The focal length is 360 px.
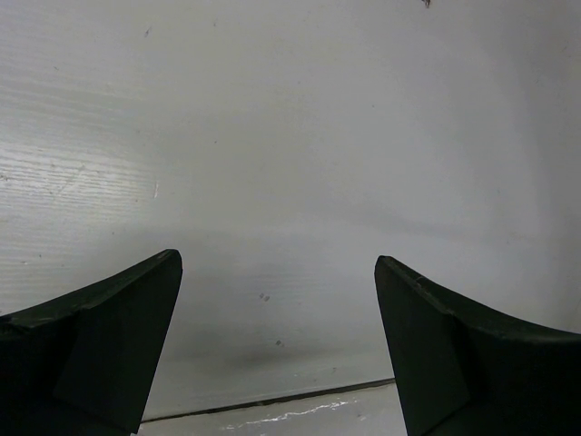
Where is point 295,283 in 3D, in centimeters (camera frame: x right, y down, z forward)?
(0.4, 5.2, 29.6)

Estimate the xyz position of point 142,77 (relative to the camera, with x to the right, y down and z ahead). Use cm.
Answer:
(-10.3, -10.0, 24.5)

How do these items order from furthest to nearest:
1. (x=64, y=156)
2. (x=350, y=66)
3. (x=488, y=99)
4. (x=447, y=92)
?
(x=488, y=99) > (x=447, y=92) > (x=350, y=66) > (x=64, y=156)

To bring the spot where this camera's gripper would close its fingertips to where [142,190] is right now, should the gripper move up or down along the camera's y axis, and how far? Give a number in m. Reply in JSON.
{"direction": "up", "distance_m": 0.038}

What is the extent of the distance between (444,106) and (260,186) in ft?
0.74

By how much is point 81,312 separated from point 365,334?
11.15 inches

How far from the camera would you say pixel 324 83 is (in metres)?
0.31

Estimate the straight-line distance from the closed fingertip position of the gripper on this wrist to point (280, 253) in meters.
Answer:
0.14

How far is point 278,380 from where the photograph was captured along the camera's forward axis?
0.949 ft

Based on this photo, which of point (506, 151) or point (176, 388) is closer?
point (176, 388)

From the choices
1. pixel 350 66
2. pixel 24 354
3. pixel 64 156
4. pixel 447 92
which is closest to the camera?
pixel 24 354

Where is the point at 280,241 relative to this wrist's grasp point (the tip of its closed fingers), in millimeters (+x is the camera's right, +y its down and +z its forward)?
(-2, -1, 141)

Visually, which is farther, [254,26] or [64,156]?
[254,26]

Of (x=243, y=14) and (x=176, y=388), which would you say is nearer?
(x=176, y=388)

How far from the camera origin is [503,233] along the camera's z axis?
41.2cm

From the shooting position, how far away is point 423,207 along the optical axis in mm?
358

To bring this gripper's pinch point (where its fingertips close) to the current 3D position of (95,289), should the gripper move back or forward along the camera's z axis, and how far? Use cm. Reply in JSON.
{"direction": "back", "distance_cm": 5.0}

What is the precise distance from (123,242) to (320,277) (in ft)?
0.51

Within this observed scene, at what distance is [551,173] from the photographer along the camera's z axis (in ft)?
1.49

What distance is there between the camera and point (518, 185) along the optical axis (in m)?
0.42

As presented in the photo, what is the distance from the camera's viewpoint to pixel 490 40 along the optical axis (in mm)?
404

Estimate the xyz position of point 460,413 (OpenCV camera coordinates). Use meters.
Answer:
(0.036, 0.041, 0.076)

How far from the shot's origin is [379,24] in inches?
13.18

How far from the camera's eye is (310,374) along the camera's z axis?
302 mm

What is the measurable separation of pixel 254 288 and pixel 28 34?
0.731 ft

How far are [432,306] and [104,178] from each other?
0.728 ft

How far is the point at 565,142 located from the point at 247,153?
1.456ft
